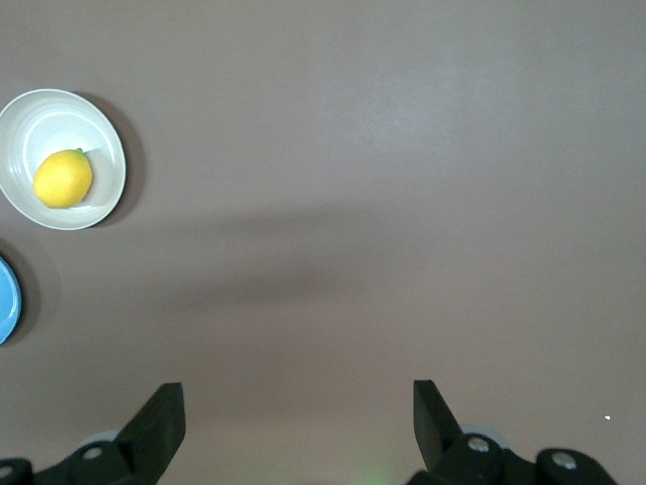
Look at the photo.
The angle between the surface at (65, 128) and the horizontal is 2 degrees.
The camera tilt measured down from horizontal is 78 degrees.
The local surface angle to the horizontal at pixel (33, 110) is 28 degrees.
